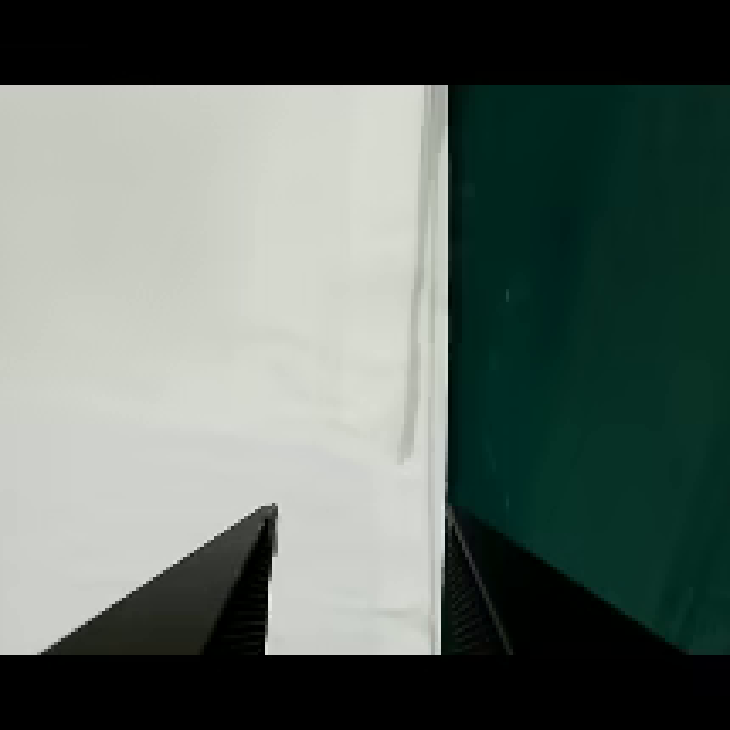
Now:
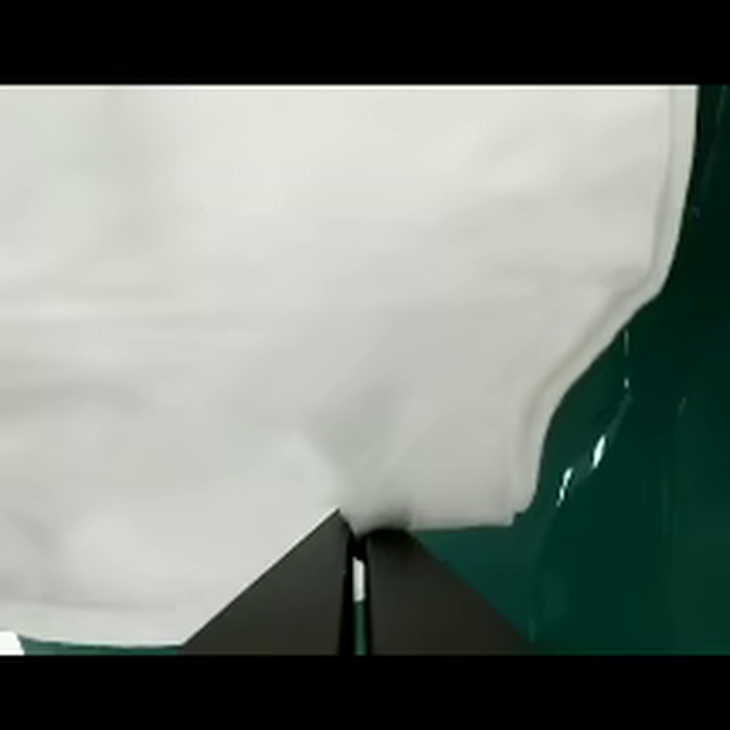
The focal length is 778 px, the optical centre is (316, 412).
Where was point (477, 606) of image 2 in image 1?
on the gripper
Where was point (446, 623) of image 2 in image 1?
on the gripper
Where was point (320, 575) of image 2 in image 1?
on the gripper
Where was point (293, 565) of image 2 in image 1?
on the gripper
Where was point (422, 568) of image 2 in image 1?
on the gripper
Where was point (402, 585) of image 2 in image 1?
on the gripper
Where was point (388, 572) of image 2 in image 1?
on the gripper
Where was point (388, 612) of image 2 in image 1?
on the gripper
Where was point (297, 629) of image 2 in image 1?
on the gripper
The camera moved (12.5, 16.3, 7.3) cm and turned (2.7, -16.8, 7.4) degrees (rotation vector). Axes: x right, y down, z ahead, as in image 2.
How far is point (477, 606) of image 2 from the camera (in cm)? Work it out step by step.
In image 1: it moves with the camera, so can't triangulate
Depth ≈ 12.0 cm
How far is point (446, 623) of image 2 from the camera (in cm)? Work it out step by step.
In image 1: it moves with the camera, so can't triangulate
Depth ≈ 11.2 cm
